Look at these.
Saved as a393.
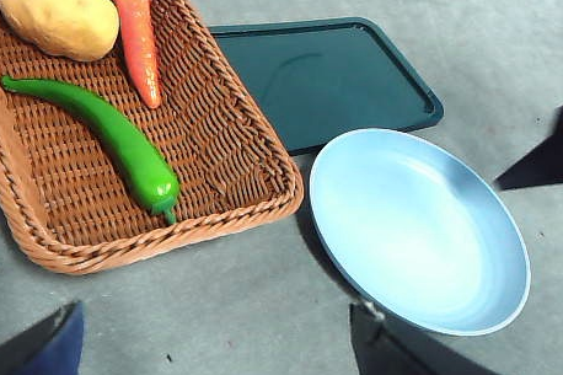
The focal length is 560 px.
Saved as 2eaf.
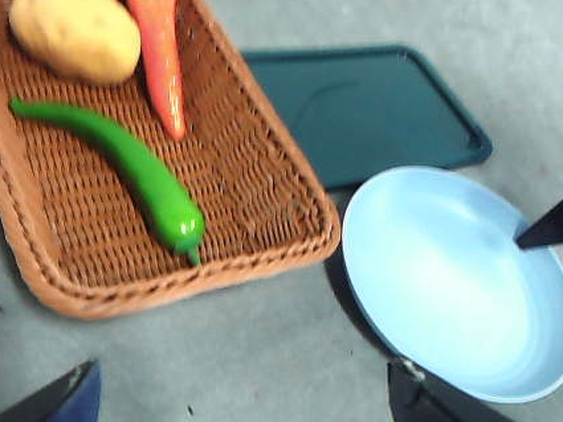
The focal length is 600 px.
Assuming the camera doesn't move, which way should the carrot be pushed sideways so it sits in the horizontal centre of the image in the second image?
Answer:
right
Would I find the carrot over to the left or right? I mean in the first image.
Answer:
left
